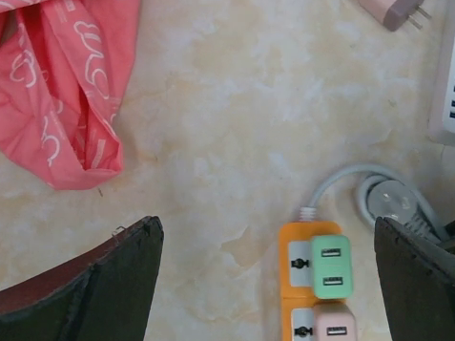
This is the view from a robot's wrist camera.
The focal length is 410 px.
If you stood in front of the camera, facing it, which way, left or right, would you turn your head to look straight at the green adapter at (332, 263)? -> left
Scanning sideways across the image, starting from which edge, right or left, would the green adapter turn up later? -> left
